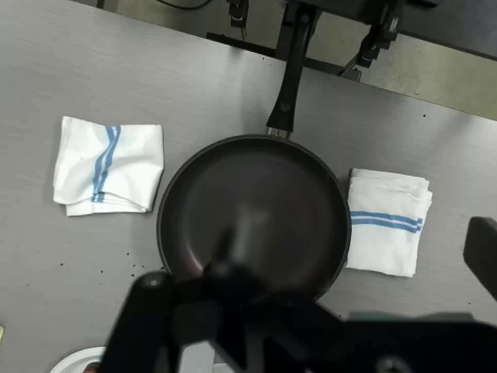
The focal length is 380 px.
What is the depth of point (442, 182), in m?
0.668
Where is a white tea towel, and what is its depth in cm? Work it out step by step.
Location: (110, 159)
Opposite edges: (55, 165), (160, 174)
Apparent size = √((160 − 55)² + (174 − 165)²) = 105 px
True size ≈ 16.9 cm
Depth = focal length × true size / apparent size = 380 × 16.9 / 105 = 61.2 cm
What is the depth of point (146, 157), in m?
0.637
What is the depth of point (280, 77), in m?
0.634
